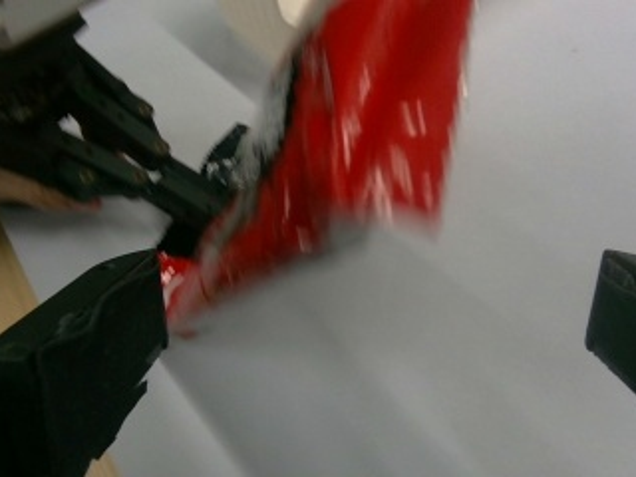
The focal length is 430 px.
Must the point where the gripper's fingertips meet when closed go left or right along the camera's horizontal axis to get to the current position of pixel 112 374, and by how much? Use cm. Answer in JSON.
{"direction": "left", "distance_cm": 4.7}

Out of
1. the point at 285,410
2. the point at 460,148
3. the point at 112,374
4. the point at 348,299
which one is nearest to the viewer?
the point at 112,374

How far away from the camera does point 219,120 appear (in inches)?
11.80

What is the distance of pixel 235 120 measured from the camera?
298 millimetres

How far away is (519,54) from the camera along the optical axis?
0.989 feet

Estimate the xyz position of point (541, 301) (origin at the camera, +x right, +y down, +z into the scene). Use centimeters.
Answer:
(11.0, 3.1, 20.7)

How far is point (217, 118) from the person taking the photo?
30.2 centimetres

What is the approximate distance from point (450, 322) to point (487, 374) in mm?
28

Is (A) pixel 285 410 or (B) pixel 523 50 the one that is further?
(B) pixel 523 50

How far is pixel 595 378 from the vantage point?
0.19m

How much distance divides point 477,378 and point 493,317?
3.2cm

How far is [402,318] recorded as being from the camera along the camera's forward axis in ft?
0.69

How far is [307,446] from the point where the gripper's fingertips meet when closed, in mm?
113

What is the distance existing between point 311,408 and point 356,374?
0.083 ft

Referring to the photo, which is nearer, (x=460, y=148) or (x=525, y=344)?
(x=525, y=344)

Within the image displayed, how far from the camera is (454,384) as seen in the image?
0.628 feet

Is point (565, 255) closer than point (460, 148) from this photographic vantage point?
Yes

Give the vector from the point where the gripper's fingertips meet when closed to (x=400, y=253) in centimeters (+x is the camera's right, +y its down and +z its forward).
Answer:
(3.0, 0.2, 11.8)

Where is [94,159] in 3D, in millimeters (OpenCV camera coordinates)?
(-102, -36, 201)

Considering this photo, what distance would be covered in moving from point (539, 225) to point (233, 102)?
216mm

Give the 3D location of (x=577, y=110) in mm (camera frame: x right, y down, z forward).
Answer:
(166, -82, 268)

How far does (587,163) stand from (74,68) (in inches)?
10.94

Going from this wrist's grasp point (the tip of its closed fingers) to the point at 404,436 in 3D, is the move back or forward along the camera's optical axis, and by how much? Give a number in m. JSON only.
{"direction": "forward", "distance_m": 0.071}

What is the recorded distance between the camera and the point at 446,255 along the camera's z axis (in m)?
0.23

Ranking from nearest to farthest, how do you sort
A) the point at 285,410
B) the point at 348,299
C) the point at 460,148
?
the point at 285,410, the point at 348,299, the point at 460,148

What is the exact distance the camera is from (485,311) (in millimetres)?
207

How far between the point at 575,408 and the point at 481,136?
0.531 ft
